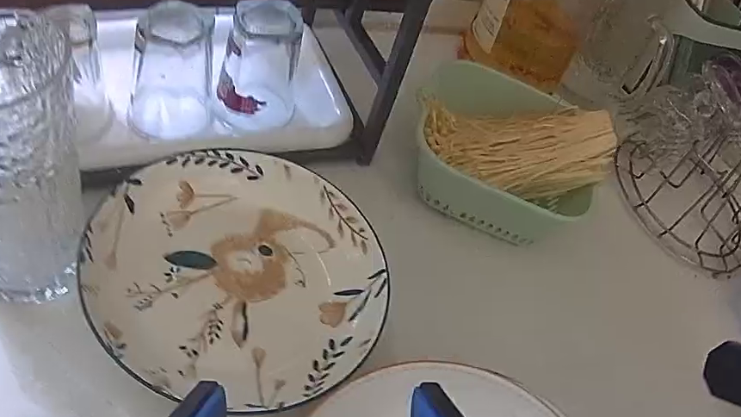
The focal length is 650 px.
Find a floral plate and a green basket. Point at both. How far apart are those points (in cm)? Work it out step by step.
Floral plate: pixel (234, 268), depth ≈ 39.4 cm
Green basket: pixel (473, 89), depth ≈ 48.8 cm
Difference in the image plane ≈ 22.0 cm
Depth difference = 48.8 − 39.4 = 9.4 cm
Total distance = √(difference in the image plane² + depth difference²) = √(22.0² + 9.4²) = 23.9 cm
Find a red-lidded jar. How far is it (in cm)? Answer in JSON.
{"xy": [540, 3], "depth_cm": 49.4}
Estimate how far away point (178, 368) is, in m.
0.348
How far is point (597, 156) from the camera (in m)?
0.427
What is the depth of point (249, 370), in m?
0.357
